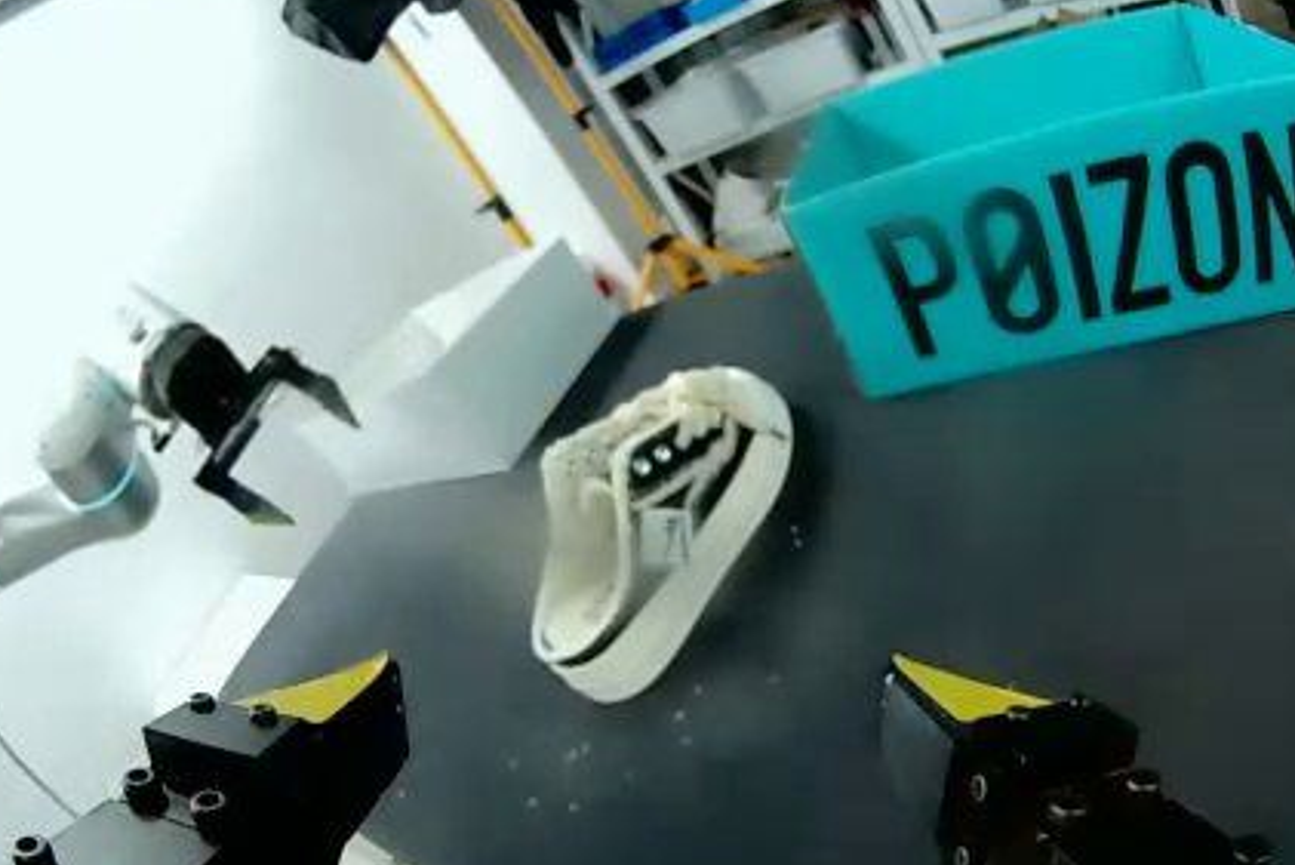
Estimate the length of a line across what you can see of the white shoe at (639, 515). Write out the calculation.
Real size ≈ 13.5 cm
Opposite edges: (544, 454), (725, 571)
Size in pixels = √((725 - 544)² + (571 - 454)²) = 216 px
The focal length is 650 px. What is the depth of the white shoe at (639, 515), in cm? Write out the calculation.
Depth = focal length × real size / size in pixels = 650 × 13.5 / 216 = 40.6 cm
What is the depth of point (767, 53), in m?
1.912
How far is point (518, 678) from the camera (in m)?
0.425
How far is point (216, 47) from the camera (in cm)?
143.0
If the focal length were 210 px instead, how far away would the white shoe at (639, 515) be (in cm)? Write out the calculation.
Depth = focal length × real size / size in pixels = 210 × 13.5 / 216 = 13.1 cm
